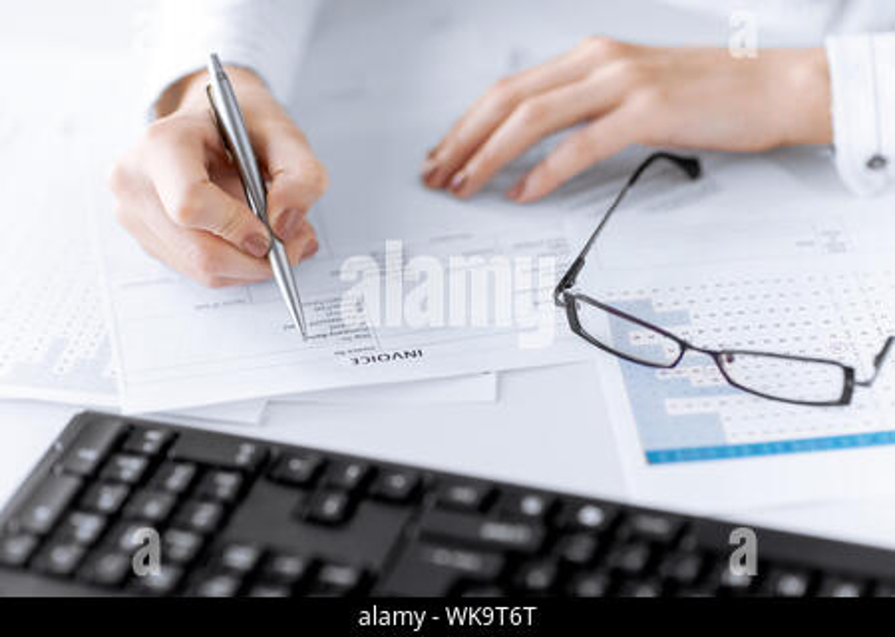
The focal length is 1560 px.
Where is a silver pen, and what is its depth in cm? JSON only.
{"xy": [251, 180], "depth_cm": 68.0}
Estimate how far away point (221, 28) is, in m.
0.790
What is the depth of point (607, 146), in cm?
75.3
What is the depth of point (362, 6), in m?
0.900
